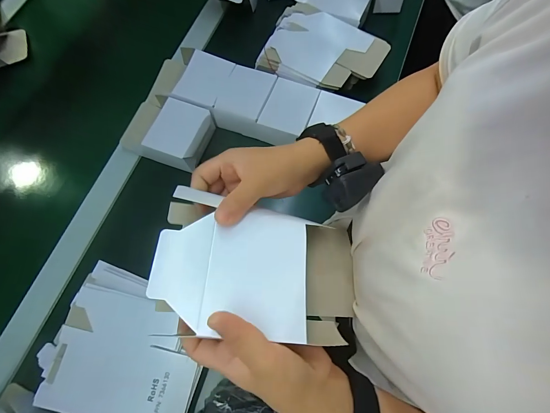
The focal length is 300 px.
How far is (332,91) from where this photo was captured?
517 millimetres

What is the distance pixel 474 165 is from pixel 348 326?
0.633 feet

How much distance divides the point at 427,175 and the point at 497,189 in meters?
0.042

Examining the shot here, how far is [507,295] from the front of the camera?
14.0cm

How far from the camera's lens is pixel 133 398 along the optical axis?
1.274 ft

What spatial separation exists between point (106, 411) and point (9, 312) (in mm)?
489

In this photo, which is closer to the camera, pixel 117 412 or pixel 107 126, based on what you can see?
pixel 117 412

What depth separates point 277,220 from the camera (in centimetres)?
26.7

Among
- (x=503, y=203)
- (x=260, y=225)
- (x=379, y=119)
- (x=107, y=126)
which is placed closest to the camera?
(x=503, y=203)

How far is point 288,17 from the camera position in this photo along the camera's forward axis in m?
0.570

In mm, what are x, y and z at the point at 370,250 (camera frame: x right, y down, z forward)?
(86, 40, 267)

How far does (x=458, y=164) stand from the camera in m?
0.175

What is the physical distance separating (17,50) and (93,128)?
40.7cm

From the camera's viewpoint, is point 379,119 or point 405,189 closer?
point 405,189

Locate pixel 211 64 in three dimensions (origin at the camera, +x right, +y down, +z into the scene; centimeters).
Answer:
(-11.6, -25.8, 53.7)

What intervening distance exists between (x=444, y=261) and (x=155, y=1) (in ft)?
5.142

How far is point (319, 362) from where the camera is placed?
0.231 m

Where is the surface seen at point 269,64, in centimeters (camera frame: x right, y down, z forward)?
(-1.0, -25.9, 53.8)

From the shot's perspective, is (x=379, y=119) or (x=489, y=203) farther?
(x=379, y=119)

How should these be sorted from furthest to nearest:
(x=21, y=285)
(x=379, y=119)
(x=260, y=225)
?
(x=21, y=285) > (x=379, y=119) > (x=260, y=225)

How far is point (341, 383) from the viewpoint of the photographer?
9.18 inches

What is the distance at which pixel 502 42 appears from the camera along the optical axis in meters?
0.173

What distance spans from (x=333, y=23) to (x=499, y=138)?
0.512 meters
